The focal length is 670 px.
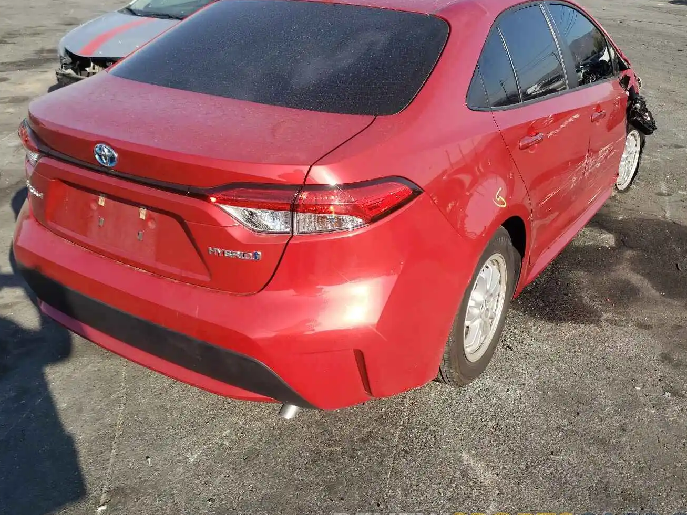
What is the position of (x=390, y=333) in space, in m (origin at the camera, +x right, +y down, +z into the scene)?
(0.16, 0.27, 2.35)

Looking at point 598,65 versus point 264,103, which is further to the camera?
point 598,65

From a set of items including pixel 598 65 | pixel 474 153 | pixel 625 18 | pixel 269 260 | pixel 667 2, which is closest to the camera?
pixel 269 260

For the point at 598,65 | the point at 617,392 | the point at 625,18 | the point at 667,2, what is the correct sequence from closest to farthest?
the point at 617,392
the point at 598,65
the point at 625,18
the point at 667,2

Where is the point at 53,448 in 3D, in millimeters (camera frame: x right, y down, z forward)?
(-1197, 789, 2776)

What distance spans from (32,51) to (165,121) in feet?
35.7

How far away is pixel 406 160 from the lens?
2.32 metres

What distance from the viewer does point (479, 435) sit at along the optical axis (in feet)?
9.53

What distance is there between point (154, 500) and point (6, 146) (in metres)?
5.15

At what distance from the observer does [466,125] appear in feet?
8.68

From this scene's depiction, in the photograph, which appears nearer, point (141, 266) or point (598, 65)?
point (141, 266)

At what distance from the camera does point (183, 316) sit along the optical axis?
2351mm

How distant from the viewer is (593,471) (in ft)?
8.92

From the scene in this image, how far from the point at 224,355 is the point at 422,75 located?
1328 millimetres

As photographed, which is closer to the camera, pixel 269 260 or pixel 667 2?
pixel 269 260

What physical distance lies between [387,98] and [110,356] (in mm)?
1930

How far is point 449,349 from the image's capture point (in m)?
2.80

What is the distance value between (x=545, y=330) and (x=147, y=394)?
2124 millimetres

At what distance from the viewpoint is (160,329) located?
2.42m

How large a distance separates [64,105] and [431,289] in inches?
63.5

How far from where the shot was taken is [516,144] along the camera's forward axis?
2941mm

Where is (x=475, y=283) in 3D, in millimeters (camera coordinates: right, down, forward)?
(550, 107, 2788)

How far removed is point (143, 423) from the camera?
294 centimetres
